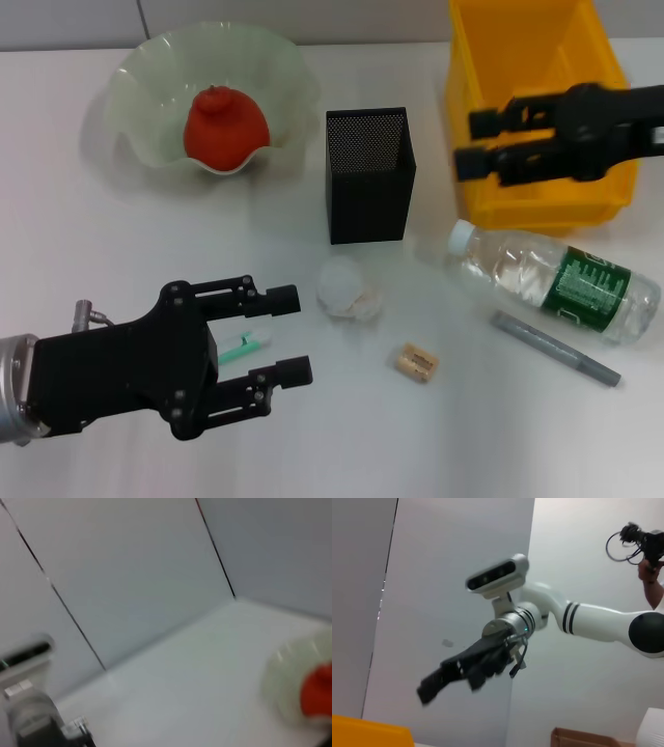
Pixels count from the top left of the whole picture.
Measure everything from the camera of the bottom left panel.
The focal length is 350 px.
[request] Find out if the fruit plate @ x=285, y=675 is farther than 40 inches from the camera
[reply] No
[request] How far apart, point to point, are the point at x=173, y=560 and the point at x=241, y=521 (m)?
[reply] 0.207 metres
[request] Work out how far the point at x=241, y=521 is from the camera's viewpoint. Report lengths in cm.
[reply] 75.1 centimetres
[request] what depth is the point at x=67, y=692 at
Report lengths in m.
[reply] 0.880 metres
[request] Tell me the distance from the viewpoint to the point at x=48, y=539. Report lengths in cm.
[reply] 78.1 centimetres
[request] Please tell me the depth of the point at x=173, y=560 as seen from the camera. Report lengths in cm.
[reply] 88.7 centimetres
